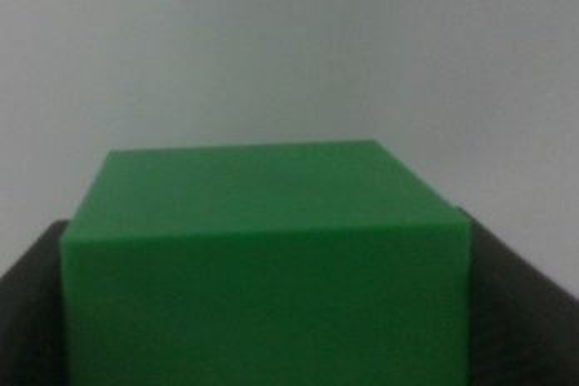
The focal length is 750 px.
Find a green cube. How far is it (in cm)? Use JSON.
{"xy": [267, 258], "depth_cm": 10.2}
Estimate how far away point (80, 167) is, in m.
0.171
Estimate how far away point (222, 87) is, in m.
0.168
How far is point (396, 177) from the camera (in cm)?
13.7
